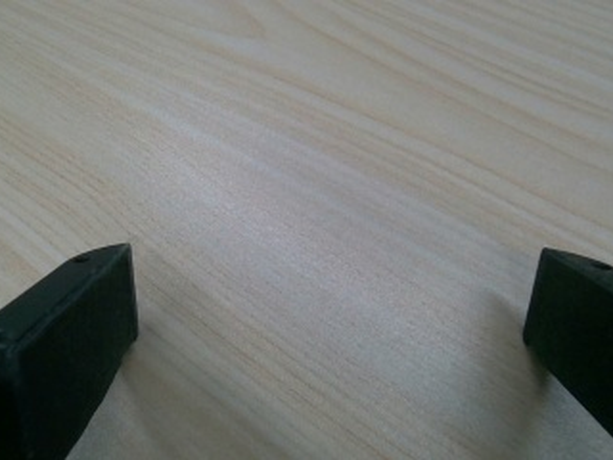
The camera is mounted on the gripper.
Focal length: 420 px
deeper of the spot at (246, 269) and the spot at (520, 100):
spot at (520, 100)
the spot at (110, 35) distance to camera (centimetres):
14.4
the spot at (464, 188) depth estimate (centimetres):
11.9
